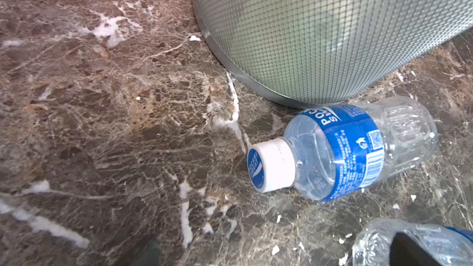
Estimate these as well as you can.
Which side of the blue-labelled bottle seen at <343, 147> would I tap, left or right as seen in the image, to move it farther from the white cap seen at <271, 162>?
left

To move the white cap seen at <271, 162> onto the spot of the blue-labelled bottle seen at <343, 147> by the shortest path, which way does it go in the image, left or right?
right

